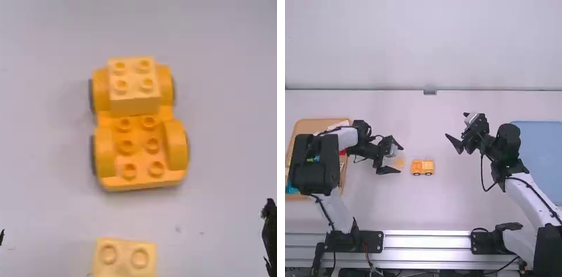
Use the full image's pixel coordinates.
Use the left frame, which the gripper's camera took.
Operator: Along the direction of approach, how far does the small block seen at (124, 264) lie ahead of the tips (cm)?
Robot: Looks like 1.8 centimeters.
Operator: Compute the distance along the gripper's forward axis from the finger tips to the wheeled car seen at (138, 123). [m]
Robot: Approximately 0.090 meters.
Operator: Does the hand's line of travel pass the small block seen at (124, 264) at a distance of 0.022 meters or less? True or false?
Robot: false
